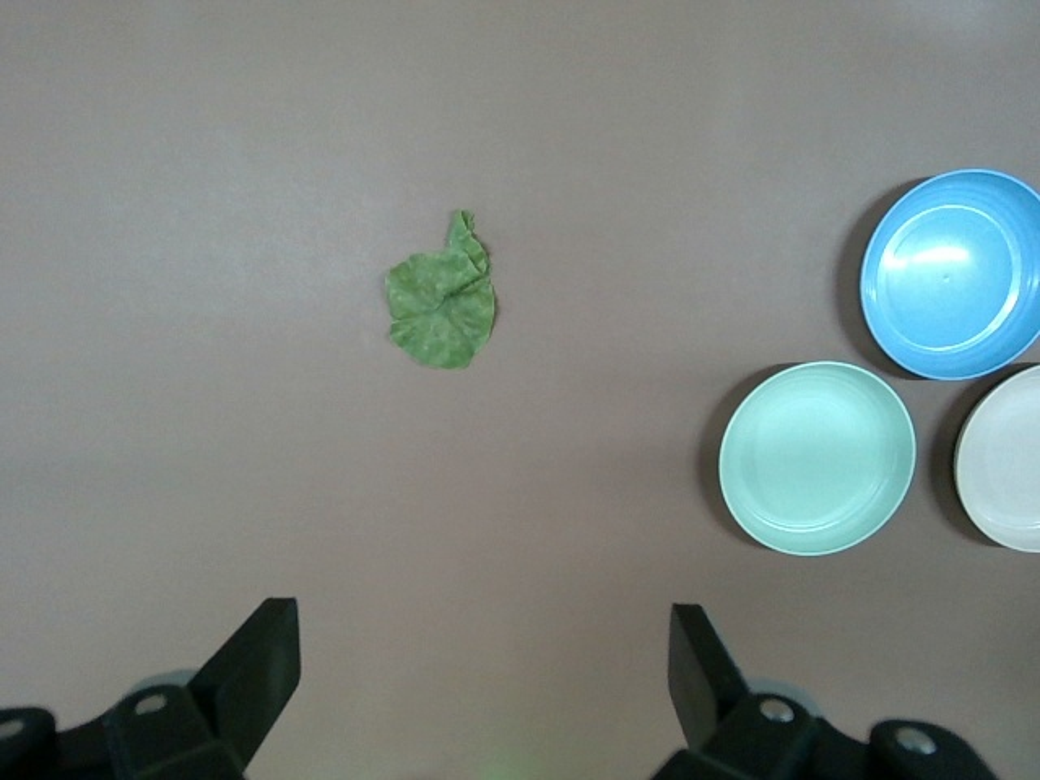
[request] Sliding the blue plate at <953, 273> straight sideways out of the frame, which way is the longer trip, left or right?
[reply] left
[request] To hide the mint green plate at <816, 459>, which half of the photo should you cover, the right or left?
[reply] right
